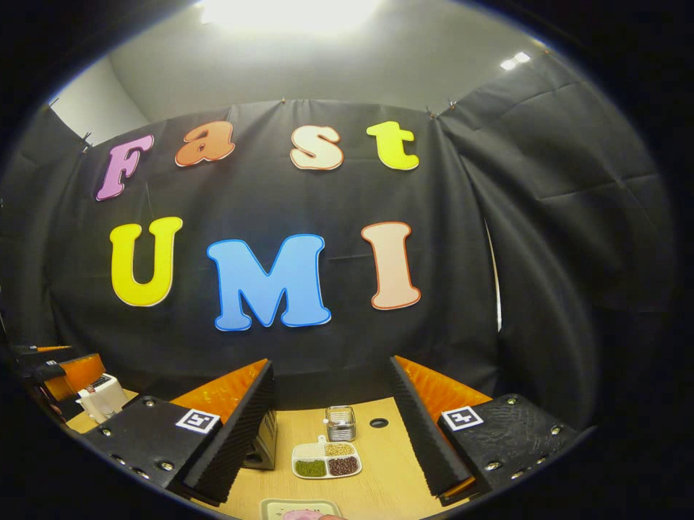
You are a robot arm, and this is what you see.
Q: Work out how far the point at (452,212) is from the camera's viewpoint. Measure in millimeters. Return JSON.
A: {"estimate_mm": 854}
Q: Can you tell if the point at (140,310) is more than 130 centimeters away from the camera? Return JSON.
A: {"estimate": false}
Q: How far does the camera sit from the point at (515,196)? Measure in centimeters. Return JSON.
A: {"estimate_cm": 69.1}
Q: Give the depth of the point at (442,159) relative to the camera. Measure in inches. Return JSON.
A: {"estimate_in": 35.8}
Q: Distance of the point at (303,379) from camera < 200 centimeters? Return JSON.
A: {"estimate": true}
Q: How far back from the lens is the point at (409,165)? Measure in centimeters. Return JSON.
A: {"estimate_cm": 87.3}
